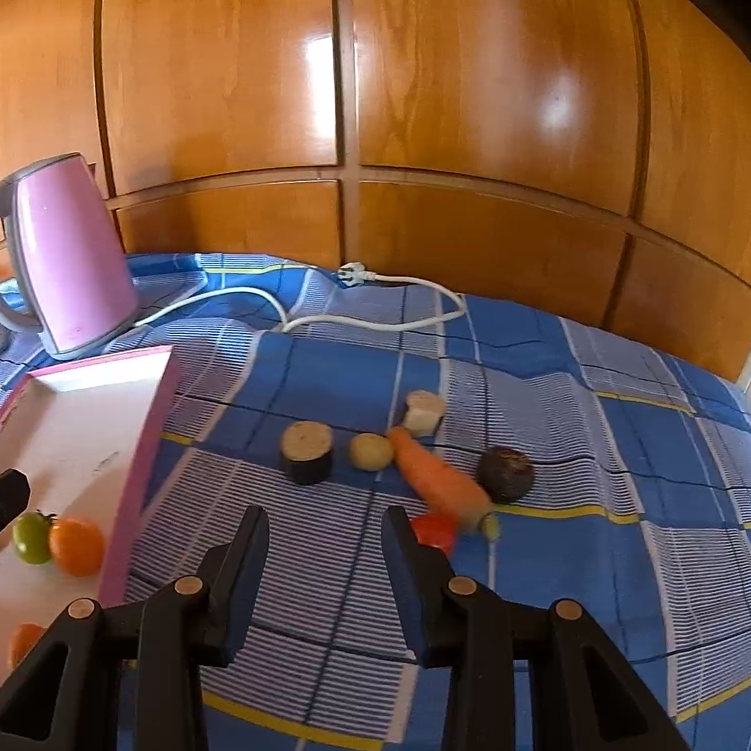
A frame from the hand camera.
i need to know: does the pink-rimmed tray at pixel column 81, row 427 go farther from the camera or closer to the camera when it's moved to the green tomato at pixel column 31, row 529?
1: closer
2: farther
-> 1
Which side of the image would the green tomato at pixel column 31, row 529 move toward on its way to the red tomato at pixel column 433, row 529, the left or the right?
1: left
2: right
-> 2
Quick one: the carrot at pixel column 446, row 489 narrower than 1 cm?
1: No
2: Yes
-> 1
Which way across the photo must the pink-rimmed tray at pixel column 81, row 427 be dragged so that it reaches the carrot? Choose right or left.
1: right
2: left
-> 1
